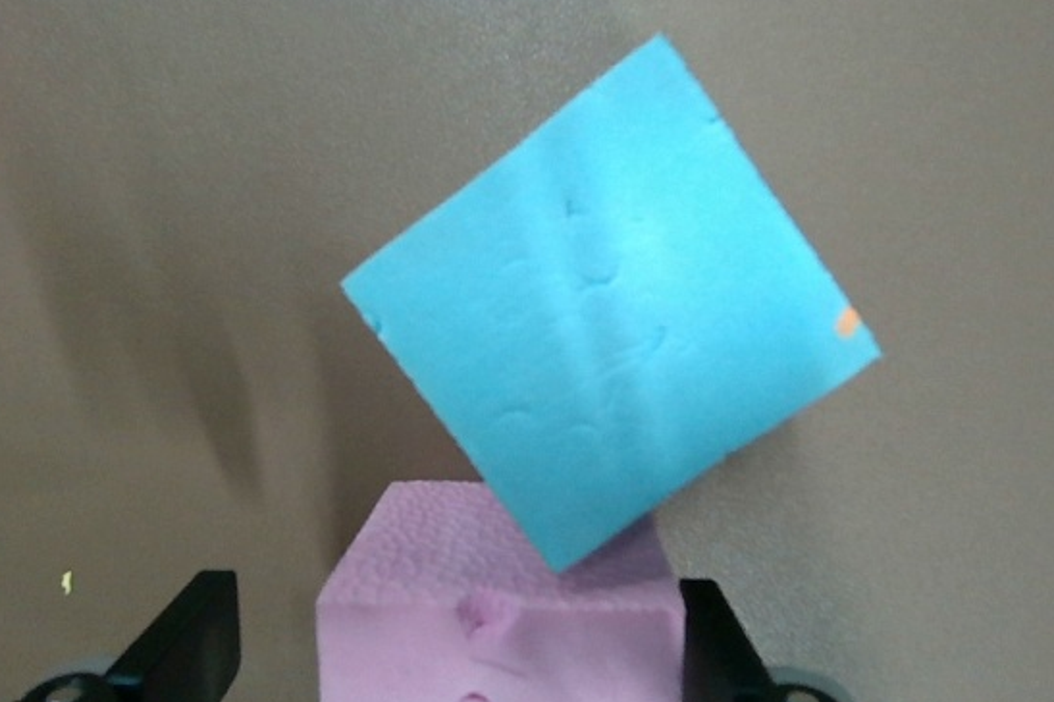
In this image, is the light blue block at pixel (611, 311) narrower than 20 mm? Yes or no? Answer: no
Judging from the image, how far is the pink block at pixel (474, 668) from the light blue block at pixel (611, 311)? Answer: about 63 mm
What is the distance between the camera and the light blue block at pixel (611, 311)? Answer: about 113 mm
